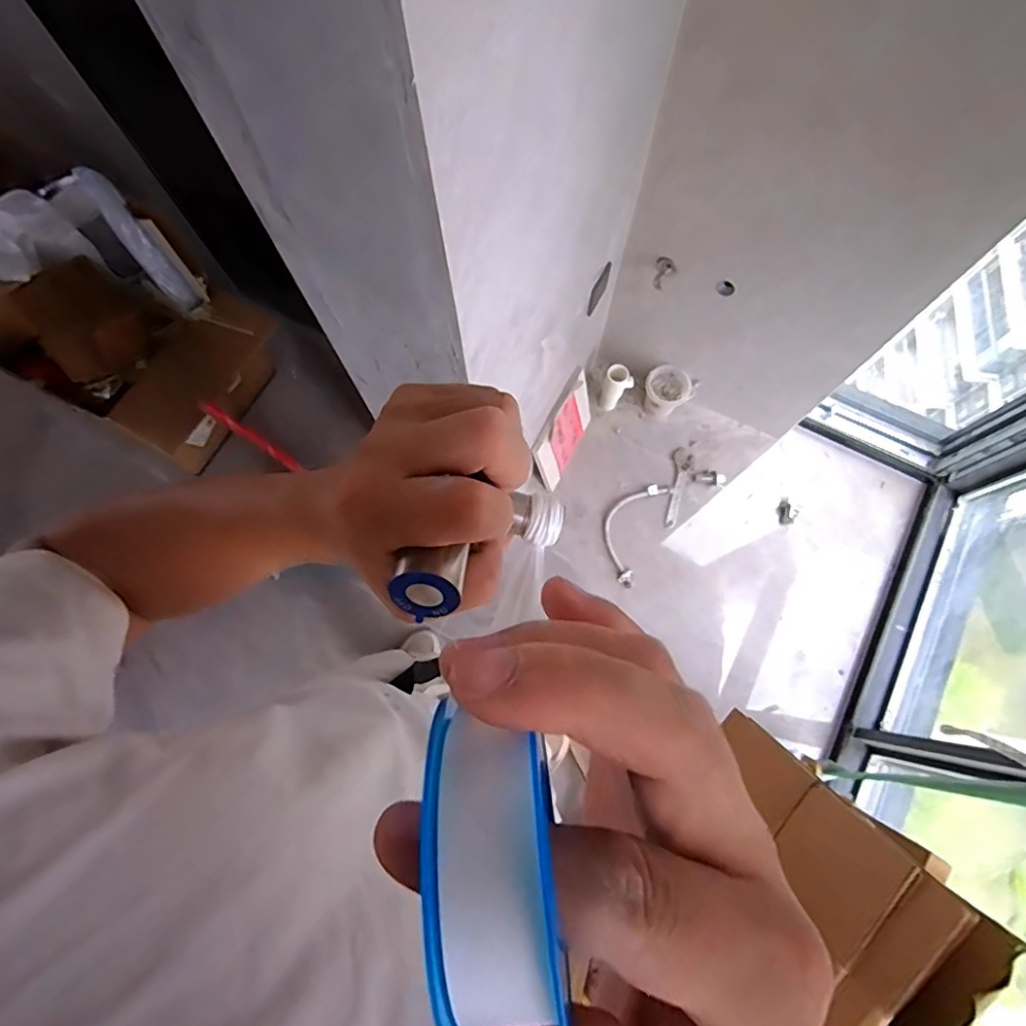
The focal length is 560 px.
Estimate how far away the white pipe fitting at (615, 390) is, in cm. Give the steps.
Opposite edges: (628, 369), (598, 405)
Actual size ~ 13.4 cm
Size in the image = sqrt((628 - 598)**2 + (405 - 369)**2) = 47 px
Distance from the camera = focal length * actual size / size in the image = 560 * 13.4 / 47 = 159.7 cm
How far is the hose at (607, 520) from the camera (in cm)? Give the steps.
Opposite edges: (667, 484), (623, 587)
Actual size ~ 31.8 cm
Size in the image = sqrt((667 - 623)**2 + (587 - 484)**2) = 112 px
Distance from the camera = focal length * actual size / size in the image = 560 * 31.8 / 112 = 159.0 cm
